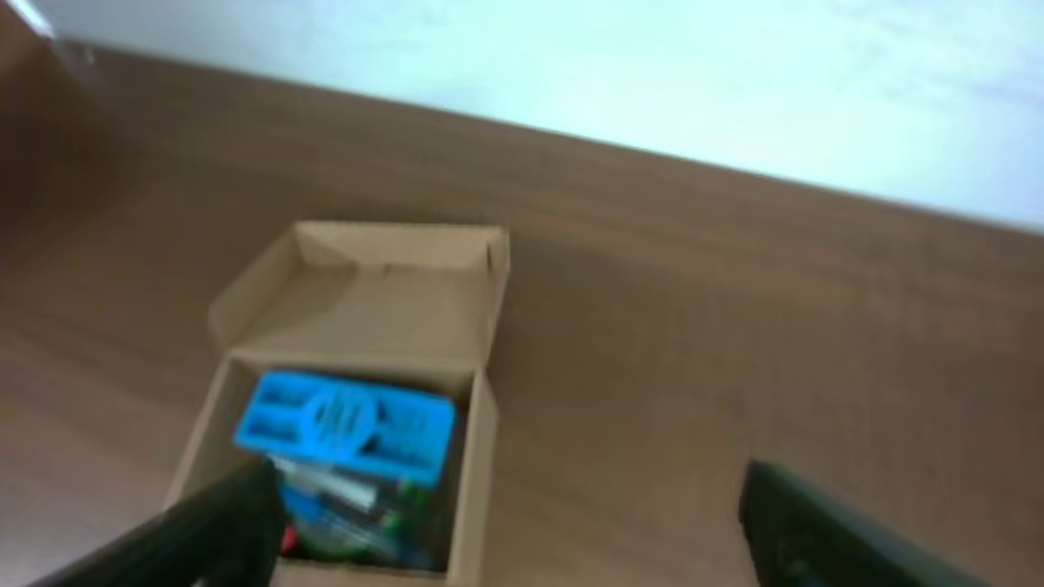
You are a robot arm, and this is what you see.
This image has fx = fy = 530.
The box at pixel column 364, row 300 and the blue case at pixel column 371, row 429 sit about 0.128 m from each other.
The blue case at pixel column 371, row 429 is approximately 0.056 m in width.
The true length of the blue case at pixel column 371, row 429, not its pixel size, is 0.143 m.
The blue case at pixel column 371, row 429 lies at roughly 0.345 m from the camera.
